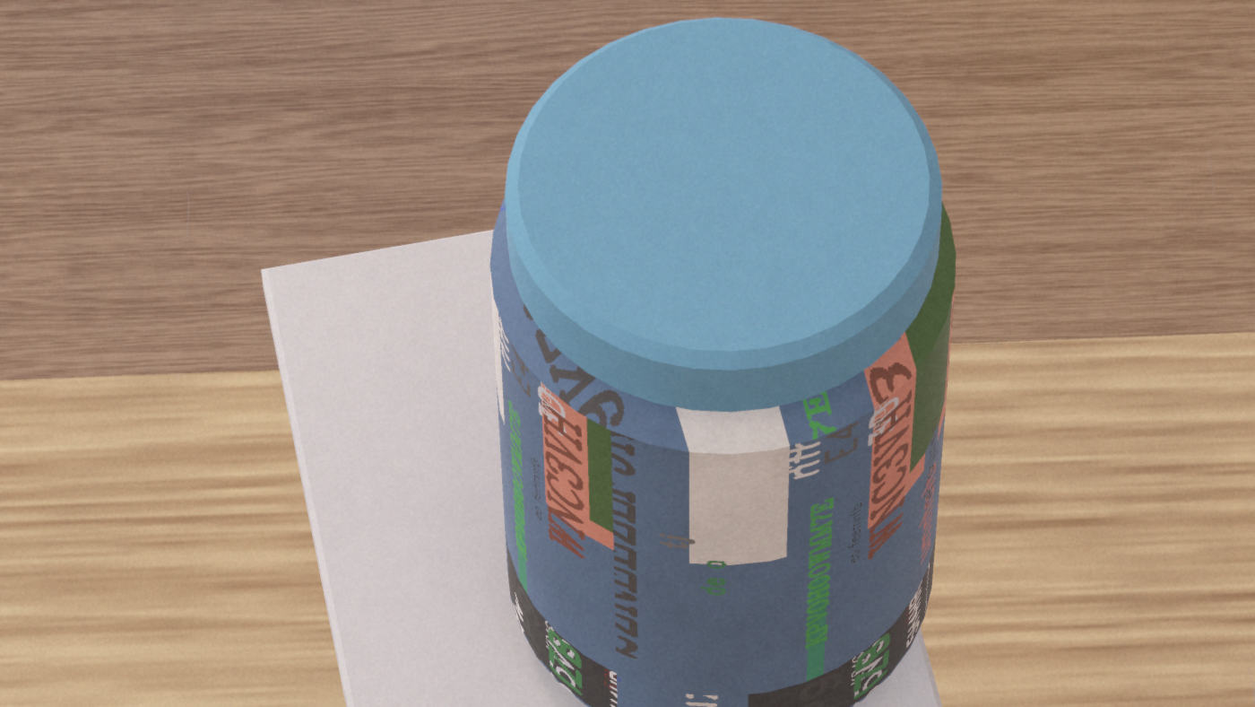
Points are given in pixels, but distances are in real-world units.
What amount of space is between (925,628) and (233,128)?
41.21 inches

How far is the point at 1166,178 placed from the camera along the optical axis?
215.3 centimetres

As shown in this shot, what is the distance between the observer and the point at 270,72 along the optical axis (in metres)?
2.19

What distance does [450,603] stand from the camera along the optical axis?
2.732 ft

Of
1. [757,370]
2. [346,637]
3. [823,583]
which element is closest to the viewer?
[757,370]

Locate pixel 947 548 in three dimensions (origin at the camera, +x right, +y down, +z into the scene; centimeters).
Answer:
(7.6, 4.7, 118.2)

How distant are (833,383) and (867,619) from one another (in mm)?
70

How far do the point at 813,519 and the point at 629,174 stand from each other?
6.1 centimetres

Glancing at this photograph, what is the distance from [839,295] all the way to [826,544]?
5.3 cm

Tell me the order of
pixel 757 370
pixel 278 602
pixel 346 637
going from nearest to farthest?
pixel 757 370 → pixel 346 637 → pixel 278 602

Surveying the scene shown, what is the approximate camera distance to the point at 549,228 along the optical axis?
737mm

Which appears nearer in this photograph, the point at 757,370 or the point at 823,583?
the point at 757,370

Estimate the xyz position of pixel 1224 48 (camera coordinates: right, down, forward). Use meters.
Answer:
(0.265, -0.135, 2.194)

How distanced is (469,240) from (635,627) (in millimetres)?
115

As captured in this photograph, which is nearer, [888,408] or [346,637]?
[888,408]

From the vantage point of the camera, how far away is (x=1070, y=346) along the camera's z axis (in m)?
1.22

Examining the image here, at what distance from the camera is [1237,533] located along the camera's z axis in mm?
1183

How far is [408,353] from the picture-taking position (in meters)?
0.86

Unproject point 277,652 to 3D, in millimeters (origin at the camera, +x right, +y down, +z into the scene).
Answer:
(-83, 71, 1167)

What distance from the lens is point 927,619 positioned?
1.17 meters

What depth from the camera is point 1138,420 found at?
1202mm

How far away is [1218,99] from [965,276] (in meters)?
0.15
